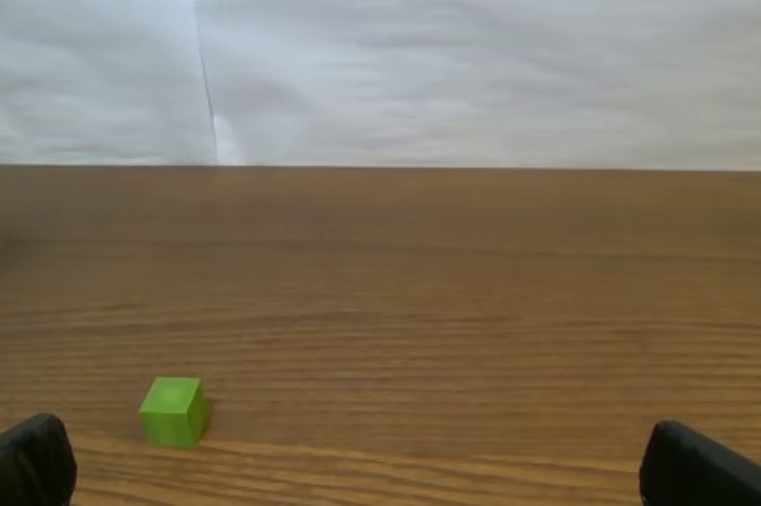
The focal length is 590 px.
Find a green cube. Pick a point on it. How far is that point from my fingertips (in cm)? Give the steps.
Where the fingertips would meet: at (355, 450), depth ≈ 9.9 cm
Green cube: at (171, 414), depth ≈ 30.8 cm
Forward = object depth − fingertip depth = 30.8 − 9.9 = 20.9 cm
Right of the fingertips ≈ -9.6 cm
Down from the fingertips ≈ 4.5 cm
Total distance = √(forward² + right² + down²) = √(20.9² + (-9.6)² + 4.5²) = 23.4 cm
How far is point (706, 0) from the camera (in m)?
0.51
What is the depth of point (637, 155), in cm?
60.3
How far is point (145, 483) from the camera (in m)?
0.30
